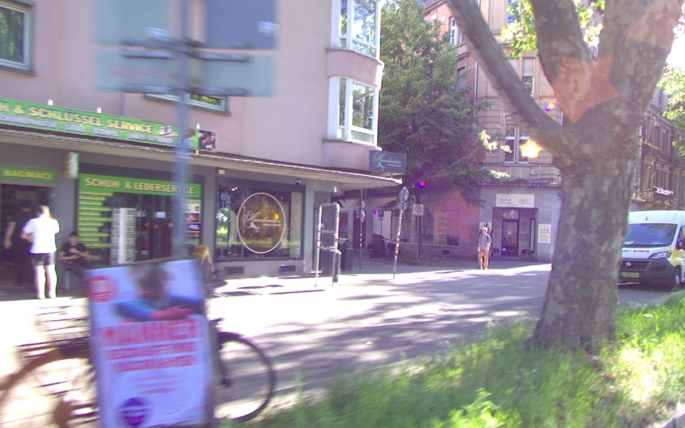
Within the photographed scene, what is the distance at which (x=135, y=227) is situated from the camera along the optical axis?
11272 millimetres

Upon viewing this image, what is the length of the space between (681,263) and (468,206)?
14004mm

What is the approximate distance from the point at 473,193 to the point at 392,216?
1050cm

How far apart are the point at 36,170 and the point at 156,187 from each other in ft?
8.59

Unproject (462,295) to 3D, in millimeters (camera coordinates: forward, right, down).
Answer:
(12207, 2968, 1960)

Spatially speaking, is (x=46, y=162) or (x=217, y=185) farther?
(x=217, y=185)

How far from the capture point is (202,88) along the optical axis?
2753mm

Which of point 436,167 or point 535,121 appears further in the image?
point 436,167

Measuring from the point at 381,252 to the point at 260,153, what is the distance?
17.8 m

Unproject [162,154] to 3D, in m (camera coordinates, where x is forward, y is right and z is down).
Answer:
(11.64, -4.31, -1.35)

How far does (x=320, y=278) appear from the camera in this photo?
14.4 meters

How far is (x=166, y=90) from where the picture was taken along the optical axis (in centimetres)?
273

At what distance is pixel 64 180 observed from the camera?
34.9 ft

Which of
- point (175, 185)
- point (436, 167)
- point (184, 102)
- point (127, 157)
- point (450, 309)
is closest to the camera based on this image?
point (184, 102)

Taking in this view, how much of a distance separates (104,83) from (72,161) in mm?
9263

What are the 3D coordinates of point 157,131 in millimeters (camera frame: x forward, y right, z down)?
(11392, -4324, -1844)

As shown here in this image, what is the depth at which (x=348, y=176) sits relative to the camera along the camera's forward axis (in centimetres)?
1562

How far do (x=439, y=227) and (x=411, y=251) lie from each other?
2.60 m

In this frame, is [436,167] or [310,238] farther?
[436,167]

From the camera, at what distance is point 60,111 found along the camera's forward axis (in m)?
10.1

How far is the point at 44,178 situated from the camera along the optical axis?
10457 millimetres

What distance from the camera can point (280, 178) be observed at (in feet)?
48.1

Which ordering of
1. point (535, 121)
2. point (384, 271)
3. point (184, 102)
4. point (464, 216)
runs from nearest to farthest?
point (184, 102) < point (535, 121) < point (384, 271) < point (464, 216)
